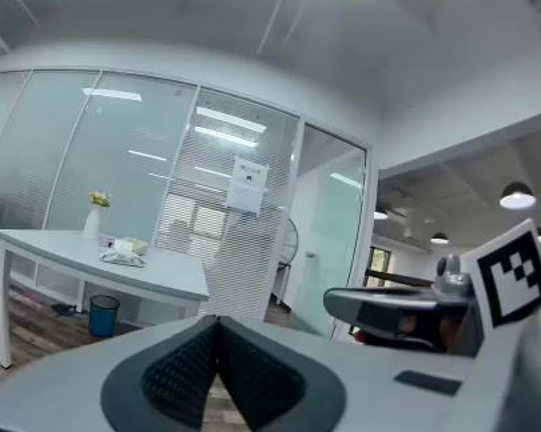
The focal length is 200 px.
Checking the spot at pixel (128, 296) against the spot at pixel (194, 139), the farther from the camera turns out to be the spot at pixel (194, 139).
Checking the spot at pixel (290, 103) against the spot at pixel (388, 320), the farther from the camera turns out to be the spot at pixel (290, 103).
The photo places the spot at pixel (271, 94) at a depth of 2.05 m.
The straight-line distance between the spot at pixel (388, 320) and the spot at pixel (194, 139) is 1.92 m.
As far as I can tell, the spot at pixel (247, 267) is 1.81 m from the camera.
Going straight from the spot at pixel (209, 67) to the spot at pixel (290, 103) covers 0.98 m.
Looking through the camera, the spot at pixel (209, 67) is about 1.83 m away.
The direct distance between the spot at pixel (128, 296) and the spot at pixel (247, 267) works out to 1.10 m.
